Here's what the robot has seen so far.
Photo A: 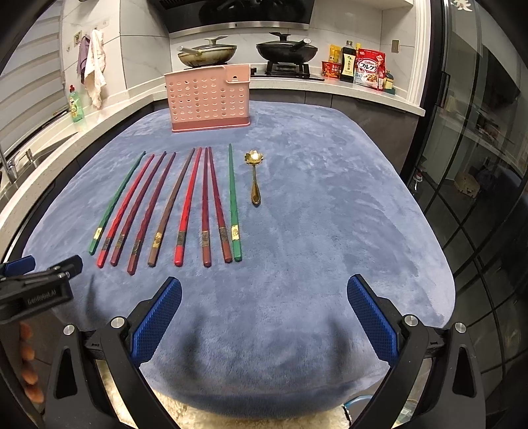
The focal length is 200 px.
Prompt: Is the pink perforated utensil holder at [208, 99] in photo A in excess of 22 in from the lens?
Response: no

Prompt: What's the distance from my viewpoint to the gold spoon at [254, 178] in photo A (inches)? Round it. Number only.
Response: 11

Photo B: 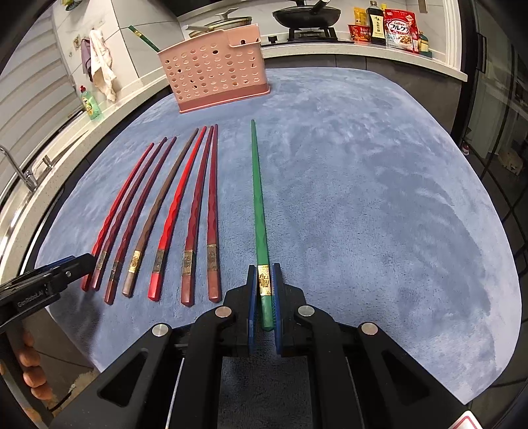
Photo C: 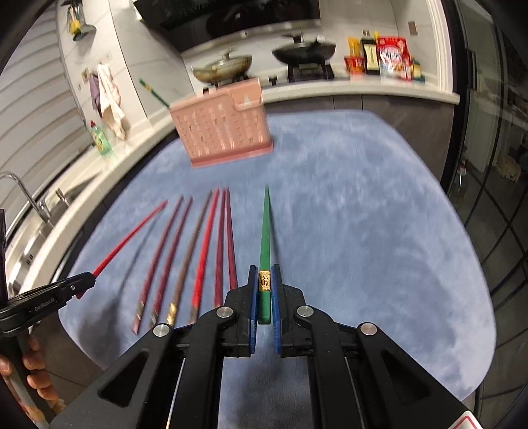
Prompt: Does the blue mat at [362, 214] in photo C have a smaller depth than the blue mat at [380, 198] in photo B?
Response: no

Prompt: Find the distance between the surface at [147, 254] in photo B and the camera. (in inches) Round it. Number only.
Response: 6

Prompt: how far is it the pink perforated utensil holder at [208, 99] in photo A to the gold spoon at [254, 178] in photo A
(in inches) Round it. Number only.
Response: 9

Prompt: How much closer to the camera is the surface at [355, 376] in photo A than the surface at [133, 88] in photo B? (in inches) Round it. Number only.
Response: 21

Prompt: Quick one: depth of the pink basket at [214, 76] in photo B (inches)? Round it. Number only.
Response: 11

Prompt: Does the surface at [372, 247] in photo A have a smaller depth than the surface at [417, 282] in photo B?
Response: no

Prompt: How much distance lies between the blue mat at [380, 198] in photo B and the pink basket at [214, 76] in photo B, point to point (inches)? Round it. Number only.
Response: 13

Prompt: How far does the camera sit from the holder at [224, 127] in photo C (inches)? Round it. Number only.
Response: 14

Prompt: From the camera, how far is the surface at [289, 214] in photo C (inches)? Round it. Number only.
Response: 10

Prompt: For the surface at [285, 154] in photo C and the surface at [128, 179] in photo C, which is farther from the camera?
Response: surface at [128, 179] in photo C

